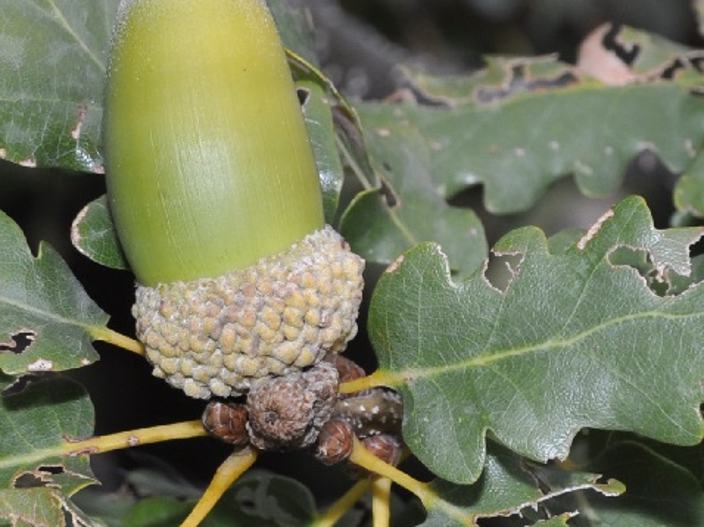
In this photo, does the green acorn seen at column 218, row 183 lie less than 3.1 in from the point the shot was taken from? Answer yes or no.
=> no
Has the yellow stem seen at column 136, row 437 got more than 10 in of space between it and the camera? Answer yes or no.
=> no
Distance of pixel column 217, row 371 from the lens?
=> 6.9 in.
